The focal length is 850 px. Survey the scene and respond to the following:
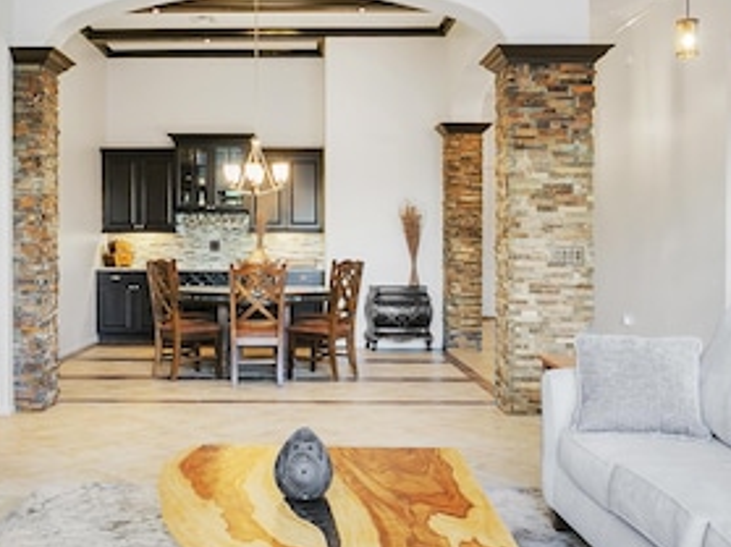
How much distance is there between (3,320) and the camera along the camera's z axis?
554 centimetres

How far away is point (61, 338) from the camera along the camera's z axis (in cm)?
792

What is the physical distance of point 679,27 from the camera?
239 inches

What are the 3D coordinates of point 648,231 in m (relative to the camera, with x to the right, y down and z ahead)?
(2.58, -0.38, 8.20)

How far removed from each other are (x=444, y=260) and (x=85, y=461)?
568cm

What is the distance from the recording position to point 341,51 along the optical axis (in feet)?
30.2

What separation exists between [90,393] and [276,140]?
14.6 ft

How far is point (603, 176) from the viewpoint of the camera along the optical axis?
366 inches

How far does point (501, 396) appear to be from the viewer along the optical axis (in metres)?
6.01

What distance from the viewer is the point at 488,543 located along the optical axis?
1.87 metres

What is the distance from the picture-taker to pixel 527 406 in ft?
19.2

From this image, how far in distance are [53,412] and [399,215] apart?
4822mm

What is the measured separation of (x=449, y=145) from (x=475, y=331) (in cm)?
201

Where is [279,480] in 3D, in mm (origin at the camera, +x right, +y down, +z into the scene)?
(-224, 526, 2124)

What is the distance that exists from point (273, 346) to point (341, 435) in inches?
72.6

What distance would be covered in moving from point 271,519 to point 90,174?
7.83m

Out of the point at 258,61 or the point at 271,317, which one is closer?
the point at 271,317

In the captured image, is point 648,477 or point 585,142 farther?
point 585,142

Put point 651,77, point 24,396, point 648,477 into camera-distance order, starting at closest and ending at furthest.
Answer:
point 648,477 < point 24,396 < point 651,77

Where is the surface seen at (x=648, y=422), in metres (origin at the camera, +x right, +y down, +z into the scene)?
(0.97, 0.52, 3.06)

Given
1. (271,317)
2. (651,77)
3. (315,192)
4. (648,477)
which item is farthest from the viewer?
(315,192)

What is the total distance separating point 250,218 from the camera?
9.74m

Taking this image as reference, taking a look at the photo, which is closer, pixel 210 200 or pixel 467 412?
pixel 467 412
